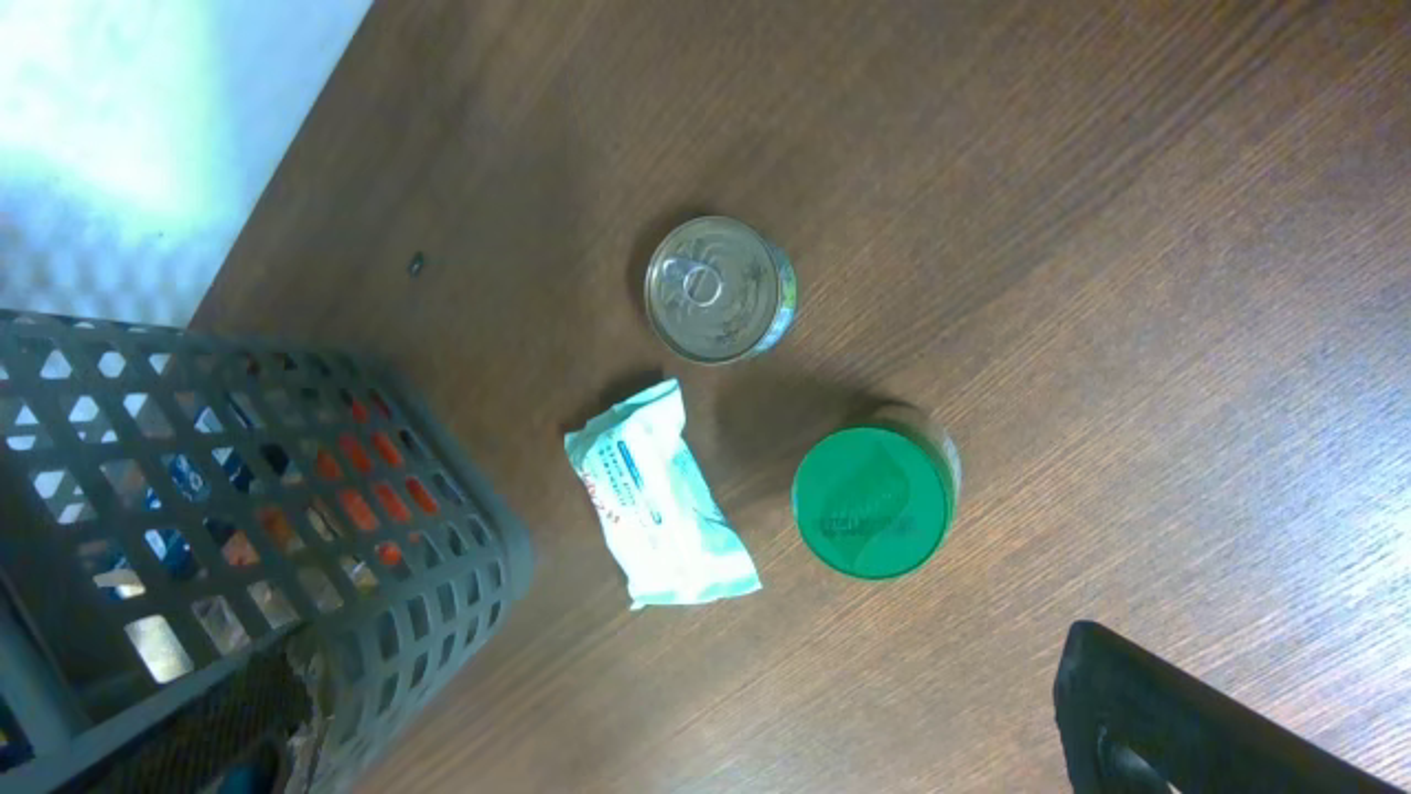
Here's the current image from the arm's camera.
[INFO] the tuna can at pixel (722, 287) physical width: 7.8 cm
